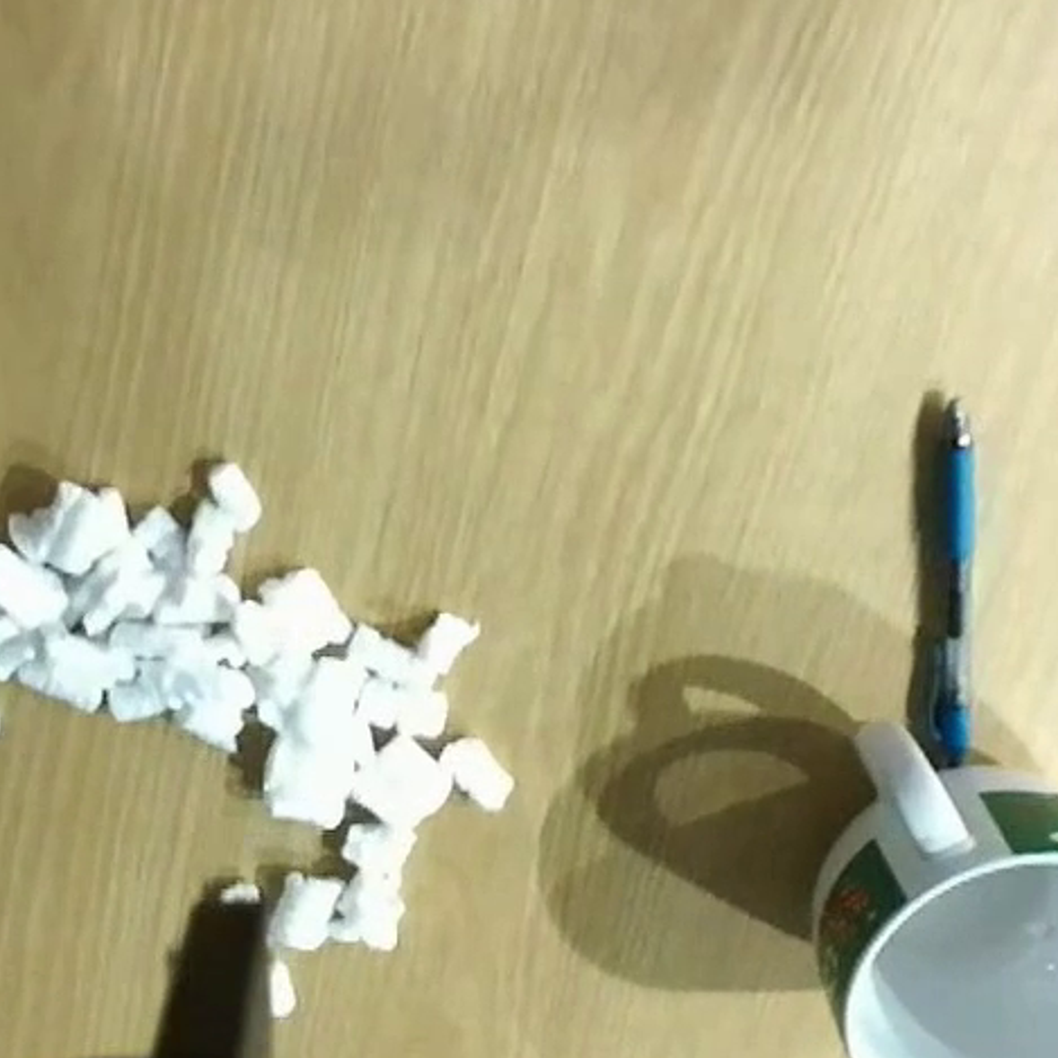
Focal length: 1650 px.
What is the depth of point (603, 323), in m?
0.528
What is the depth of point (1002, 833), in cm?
54.4
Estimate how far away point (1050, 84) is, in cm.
49.9
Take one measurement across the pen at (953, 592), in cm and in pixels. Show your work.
Real span ≈ 13.2 cm
Edge pixels: (950, 765), (958, 405)
Span in the image = √((958 - 950)² + (765 - 405)²) = 360 px
